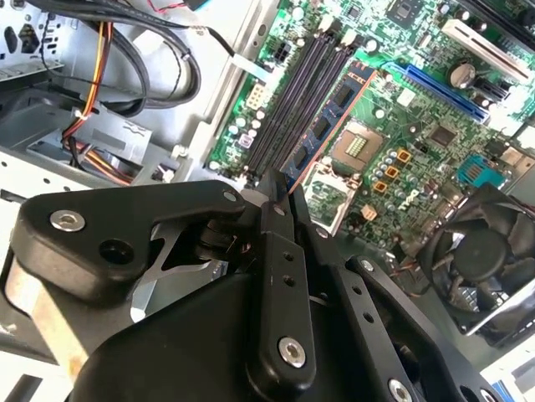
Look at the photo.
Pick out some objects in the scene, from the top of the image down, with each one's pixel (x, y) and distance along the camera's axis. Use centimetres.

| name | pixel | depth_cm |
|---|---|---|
| orange wire | [91, 100] | 24.0 |
| green motherboard | [389, 114] | 29.9 |
| orange wire | [93, 155] | 29.5 |
| black cooling fan | [481, 264] | 25.1 |

